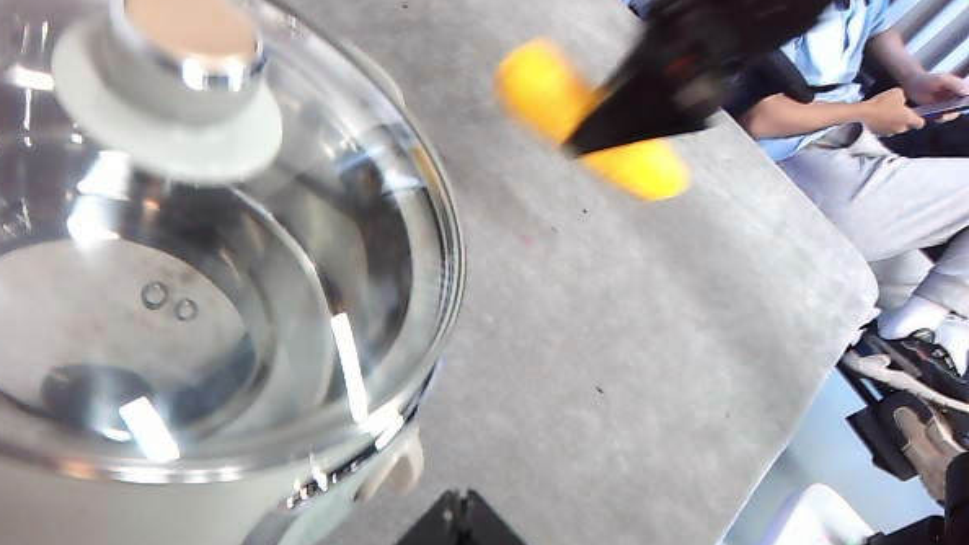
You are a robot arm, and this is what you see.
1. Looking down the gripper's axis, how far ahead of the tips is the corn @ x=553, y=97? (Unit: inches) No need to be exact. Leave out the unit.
13
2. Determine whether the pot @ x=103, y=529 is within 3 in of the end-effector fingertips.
No
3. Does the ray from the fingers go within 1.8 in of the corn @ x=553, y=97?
No
